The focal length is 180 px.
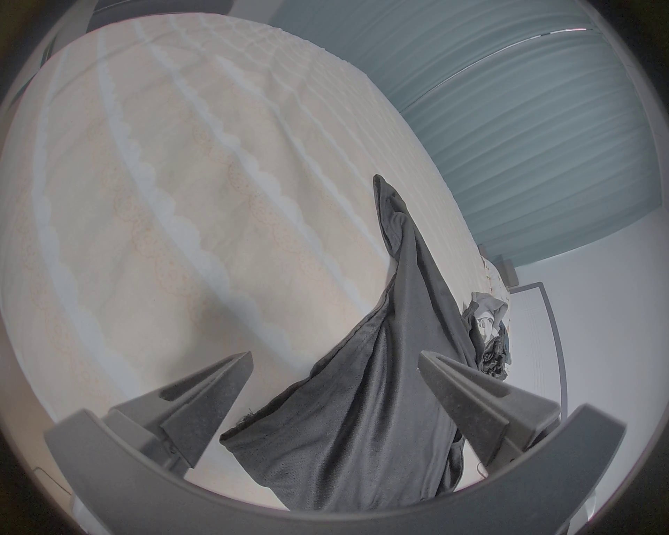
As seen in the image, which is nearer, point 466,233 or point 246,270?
point 246,270

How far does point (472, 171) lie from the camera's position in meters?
1.07

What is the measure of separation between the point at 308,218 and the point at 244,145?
0.286 feet

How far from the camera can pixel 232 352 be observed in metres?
0.09

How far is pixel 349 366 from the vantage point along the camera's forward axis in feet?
0.44

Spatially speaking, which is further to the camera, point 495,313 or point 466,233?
point 466,233

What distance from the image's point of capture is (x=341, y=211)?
0.19 m

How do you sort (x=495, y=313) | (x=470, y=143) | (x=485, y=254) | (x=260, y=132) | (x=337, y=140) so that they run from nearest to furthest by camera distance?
(x=260, y=132)
(x=337, y=140)
(x=495, y=313)
(x=470, y=143)
(x=485, y=254)

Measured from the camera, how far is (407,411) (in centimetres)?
16.4

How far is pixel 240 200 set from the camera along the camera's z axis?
117 mm

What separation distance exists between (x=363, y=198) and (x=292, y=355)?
0.20 metres

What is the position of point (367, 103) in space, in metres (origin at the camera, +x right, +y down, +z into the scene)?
(0.108, -0.516, 0.442)

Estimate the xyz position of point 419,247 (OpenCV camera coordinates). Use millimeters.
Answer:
(134, -31, 266)

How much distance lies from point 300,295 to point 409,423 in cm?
20.1

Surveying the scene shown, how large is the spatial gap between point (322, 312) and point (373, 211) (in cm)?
15.9

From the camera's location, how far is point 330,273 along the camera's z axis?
0.504ft

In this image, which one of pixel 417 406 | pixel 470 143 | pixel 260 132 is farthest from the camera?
pixel 470 143

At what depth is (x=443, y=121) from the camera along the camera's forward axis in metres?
0.96

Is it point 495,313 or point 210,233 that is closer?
point 210,233

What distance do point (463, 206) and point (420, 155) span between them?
92.1 centimetres

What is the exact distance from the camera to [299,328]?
122 millimetres

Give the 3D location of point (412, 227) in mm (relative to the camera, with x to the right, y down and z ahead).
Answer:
(117, -58, 250)

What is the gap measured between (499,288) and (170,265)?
1.46 meters
